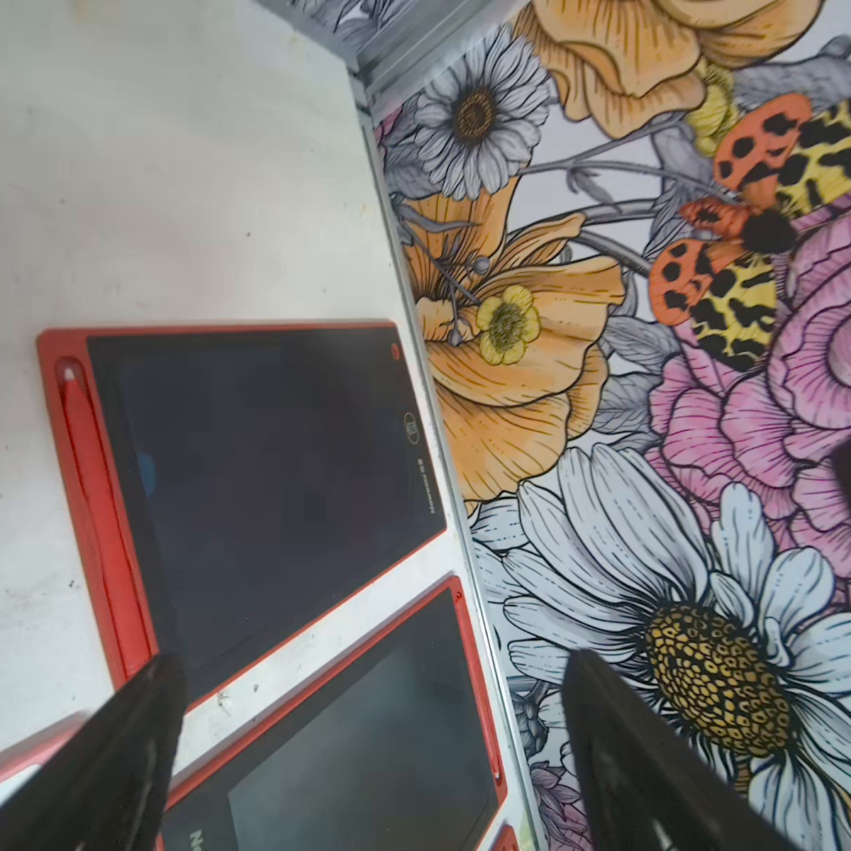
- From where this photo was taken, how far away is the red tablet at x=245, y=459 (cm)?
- 23.1 centimetres
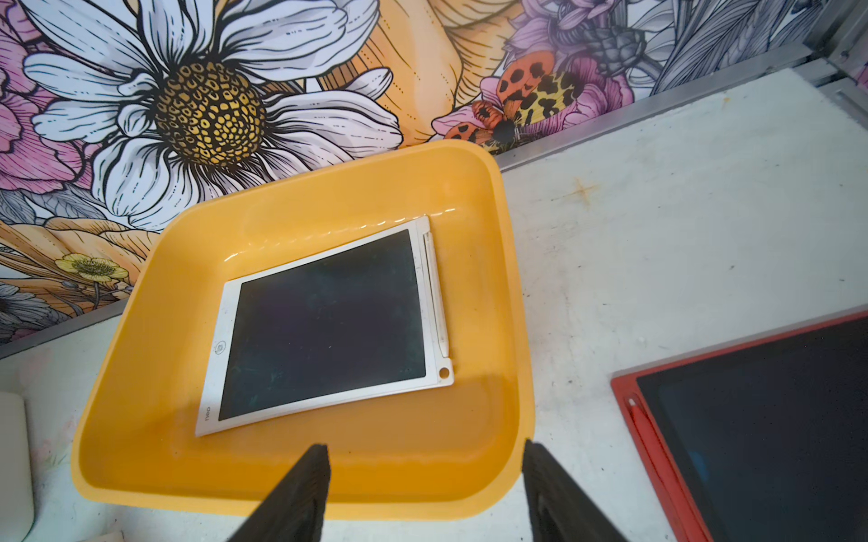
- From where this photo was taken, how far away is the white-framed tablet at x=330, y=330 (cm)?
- 29.3 centimetres
